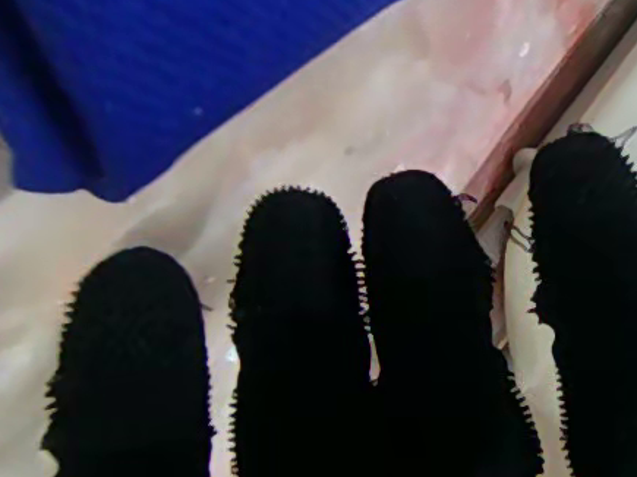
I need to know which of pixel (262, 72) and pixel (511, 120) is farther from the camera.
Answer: Pixel (511, 120)
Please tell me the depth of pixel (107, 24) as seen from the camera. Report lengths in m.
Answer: 0.077 m
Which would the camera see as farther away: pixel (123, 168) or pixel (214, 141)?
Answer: Pixel (214, 141)
